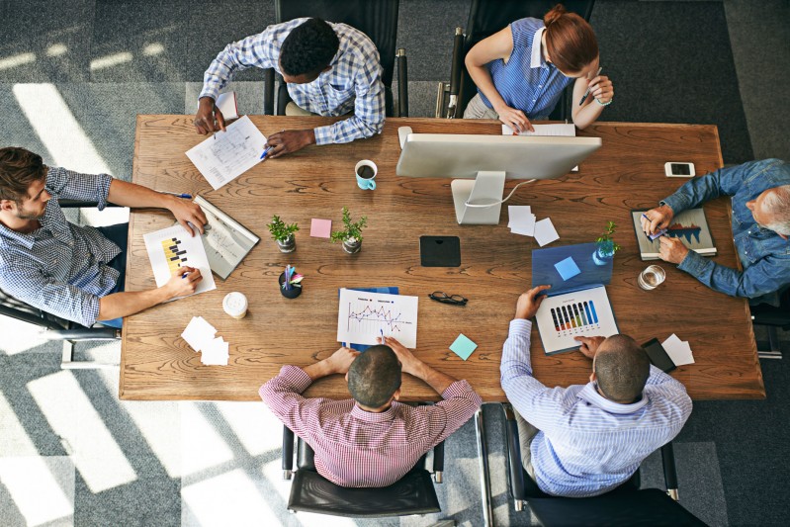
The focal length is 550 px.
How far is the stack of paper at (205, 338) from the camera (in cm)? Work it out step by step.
Edge pixels: (188, 323), (226, 365)
True size across the line of sight ≈ 19.8 cm
Size in pixels = √((226 - 188)² + (365 - 323)²) = 57 px
Depth = focal length × true size / size in pixels = 550 × 19.8 / 57 = 191.1 cm
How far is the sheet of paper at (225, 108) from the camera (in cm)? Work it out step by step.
Edge pixels: (224, 92), (230, 120)
True size across the line of sight ≈ 11.5 cm
Size in pixels = √((230 - 224)² + (120 - 92)²) = 29 px
Depth = focal length × true size / size in pixels = 550 × 11.5 / 29 = 218.1 cm
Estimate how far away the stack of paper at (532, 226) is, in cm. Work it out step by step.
Edge pixels: (508, 213), (559, 237)
True size across the line of sight ≈ 22.1 cm
Size in pixels = √((559 - 508)² + (237 - 213)²) = 56 px
Depth = focal length × true size / size in pixels = 550 × 22.1 / 56 = 217.1 cm
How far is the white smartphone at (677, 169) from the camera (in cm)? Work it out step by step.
Edge pixels: (664, 169), (695, 169)
True size across the line of sight ≈ 12.9 cm
Size in pixels = 695 - 664 = 31 px
Depth = focal length × true size / size in pixels = 550 × 12.9 / 31 = 228.9 cm
